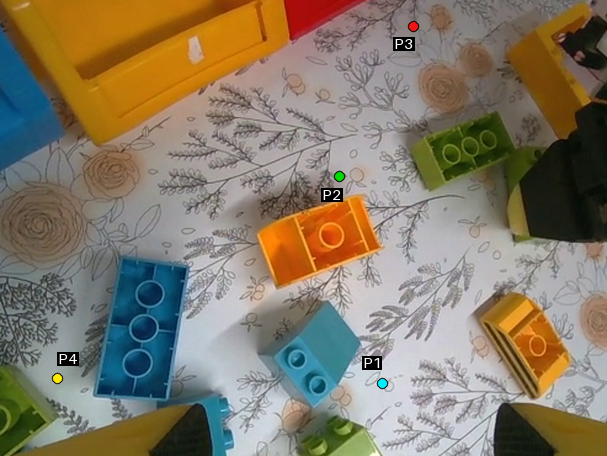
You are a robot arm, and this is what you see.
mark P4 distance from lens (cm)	23
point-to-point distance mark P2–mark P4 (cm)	18
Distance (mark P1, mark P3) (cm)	24
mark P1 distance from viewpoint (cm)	27
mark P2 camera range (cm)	30
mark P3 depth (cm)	34
